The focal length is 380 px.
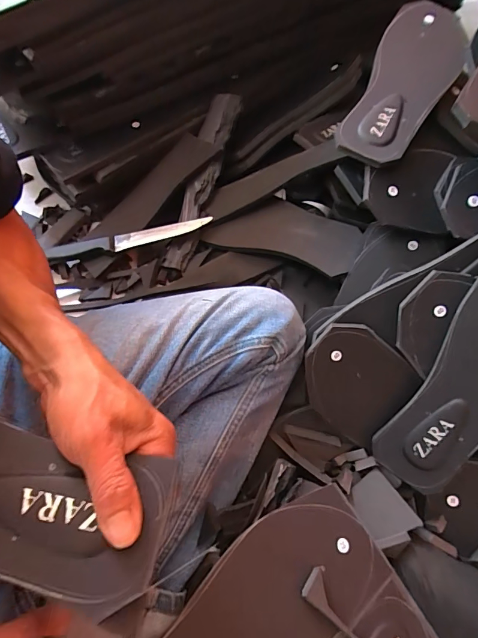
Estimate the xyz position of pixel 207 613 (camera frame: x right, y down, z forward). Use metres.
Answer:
(-0.024, 0.219, 0.289)

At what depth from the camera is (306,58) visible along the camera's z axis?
567 mm

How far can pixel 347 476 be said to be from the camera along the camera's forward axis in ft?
1.305

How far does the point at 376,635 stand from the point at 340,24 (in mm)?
748

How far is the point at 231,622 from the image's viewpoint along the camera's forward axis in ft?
0.960

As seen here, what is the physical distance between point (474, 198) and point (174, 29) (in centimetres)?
38.6

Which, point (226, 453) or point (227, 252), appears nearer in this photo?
point (226, 453)

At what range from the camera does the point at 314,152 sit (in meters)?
0.500

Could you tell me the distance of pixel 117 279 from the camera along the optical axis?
544 mm

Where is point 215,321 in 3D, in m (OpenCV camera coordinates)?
(-0.023, 0.002, 0.374)

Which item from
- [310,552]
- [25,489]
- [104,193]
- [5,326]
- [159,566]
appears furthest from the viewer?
[104,193]

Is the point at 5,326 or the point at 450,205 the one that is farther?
the point at 450,205

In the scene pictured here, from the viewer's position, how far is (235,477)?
40.3cm

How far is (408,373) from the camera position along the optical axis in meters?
0.385

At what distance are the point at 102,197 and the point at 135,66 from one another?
17.4cm

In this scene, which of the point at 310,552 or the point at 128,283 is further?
the point at 128,283

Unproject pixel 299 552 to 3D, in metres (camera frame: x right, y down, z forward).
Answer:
(0.052, 0.198, 0.327)

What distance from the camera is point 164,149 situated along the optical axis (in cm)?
53.5

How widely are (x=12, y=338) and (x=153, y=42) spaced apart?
1.270 feet

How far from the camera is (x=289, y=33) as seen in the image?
54.8 centimetres

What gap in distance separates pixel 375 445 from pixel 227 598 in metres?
0.201

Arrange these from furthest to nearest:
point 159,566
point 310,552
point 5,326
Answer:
point 159,566, point 310,552, point 5,326

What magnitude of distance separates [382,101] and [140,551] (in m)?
0.472
